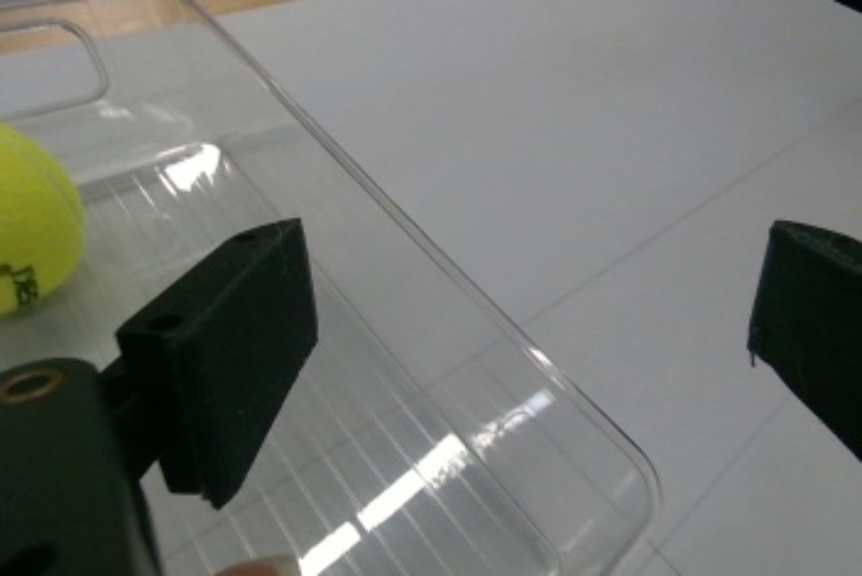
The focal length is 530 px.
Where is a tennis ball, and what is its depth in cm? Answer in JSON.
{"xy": [33, 212], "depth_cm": 16.4}
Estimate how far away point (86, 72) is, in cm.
28.7
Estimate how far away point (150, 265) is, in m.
0.210
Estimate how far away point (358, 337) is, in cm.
20.2
